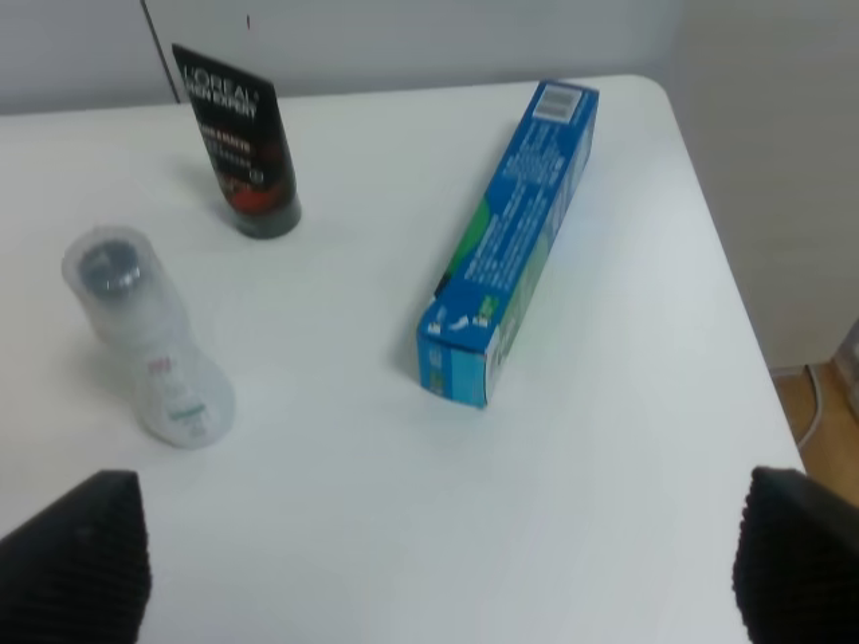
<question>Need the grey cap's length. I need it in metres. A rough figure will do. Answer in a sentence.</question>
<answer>It comes to about 0.05 m.</answer>
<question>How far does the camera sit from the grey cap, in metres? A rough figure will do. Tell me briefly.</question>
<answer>Depth: 0.34 m.</answer>
